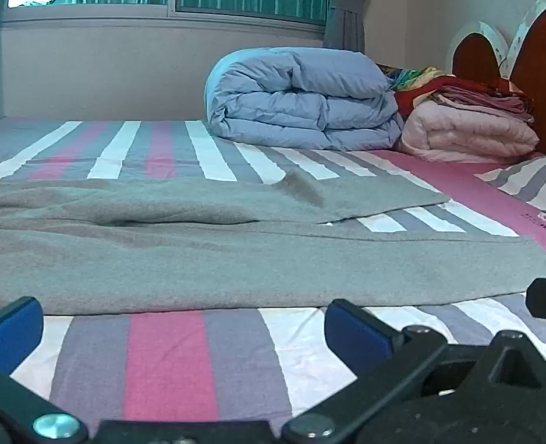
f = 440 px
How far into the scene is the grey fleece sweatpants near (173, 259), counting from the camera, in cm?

Approx. 41.6 cm.

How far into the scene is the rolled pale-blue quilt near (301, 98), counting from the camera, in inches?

Approx. 44.3 in.

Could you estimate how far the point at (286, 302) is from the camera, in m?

Approx. 0.369 m.

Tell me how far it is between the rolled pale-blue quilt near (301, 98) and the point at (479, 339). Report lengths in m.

Approx. 0.903 m.

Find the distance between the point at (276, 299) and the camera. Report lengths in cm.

Approx. 36.9 cm.

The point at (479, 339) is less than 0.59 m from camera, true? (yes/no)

Yes.

